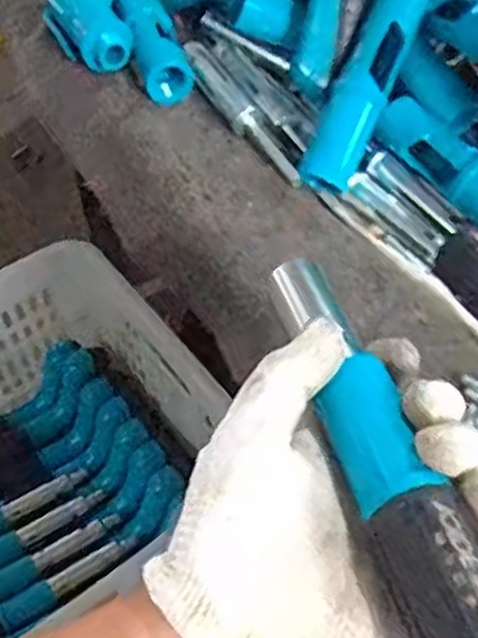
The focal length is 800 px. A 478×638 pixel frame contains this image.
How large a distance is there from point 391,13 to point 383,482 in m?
0.286

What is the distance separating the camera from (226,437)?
25.7cm

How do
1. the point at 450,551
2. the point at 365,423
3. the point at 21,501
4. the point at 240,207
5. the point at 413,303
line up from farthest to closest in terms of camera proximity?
the point at 21,501 → the point at 240,207 → the point at 413,303 → the point at 365,423 → the point at 450,551

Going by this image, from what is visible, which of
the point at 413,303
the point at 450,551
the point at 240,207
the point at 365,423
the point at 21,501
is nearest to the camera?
the point at 450,551

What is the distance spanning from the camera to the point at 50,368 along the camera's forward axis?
91.2 centimetres

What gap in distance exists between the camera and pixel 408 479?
0.828ft

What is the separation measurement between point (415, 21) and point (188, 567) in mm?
332

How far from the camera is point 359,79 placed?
0.434 m

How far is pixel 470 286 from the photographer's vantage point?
0.407m

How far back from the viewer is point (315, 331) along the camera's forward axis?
0.282 m

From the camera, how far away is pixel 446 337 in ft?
1.254

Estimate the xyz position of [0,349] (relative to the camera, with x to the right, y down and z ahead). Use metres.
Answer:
(-0.261, 0.033, 0.875)

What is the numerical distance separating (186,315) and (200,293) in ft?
0.046

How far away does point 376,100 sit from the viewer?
439 millimetres

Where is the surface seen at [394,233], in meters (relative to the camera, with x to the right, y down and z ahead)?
(0.085, -0.047, 0.444)

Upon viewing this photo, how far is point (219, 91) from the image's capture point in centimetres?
47.3

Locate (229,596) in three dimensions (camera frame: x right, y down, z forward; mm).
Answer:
(-3, 80, 230)

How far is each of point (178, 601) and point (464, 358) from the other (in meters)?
0.199

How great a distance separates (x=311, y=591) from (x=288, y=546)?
0.014m

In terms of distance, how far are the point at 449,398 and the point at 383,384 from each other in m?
0.024

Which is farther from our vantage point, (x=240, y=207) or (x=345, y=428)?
(x=240, y=207)

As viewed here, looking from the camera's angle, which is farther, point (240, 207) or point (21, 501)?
point (21, 501)
